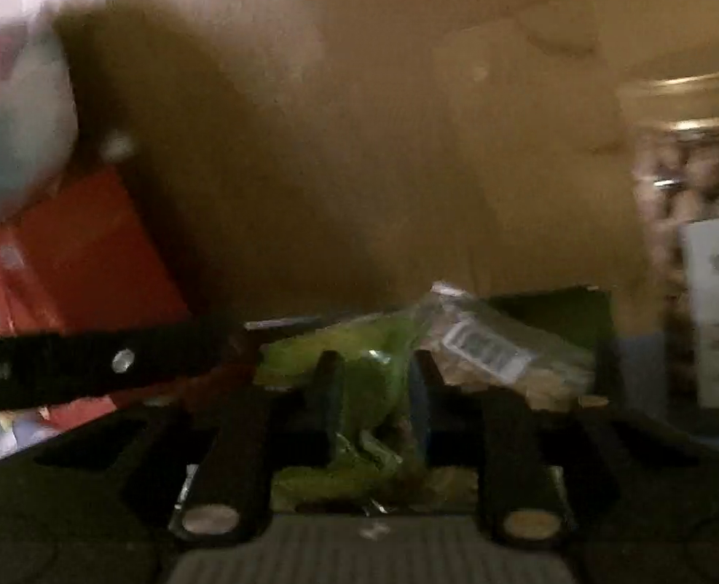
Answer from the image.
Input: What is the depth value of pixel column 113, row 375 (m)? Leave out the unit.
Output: 0.133
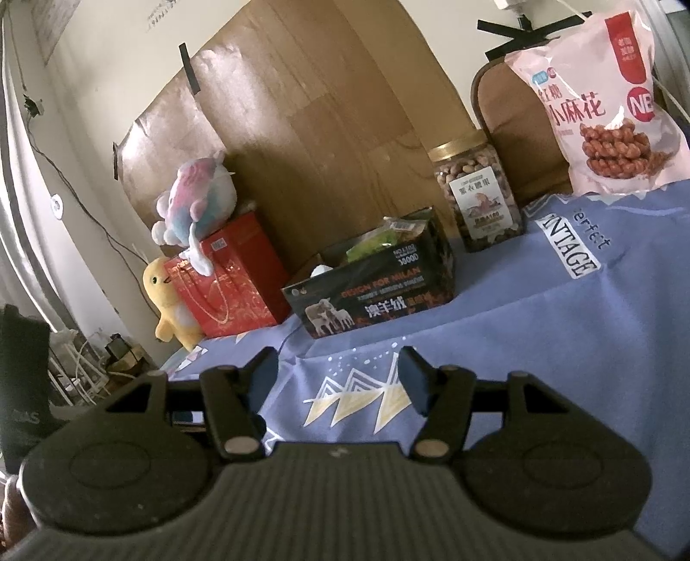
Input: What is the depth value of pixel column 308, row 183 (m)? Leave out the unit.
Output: 0.548
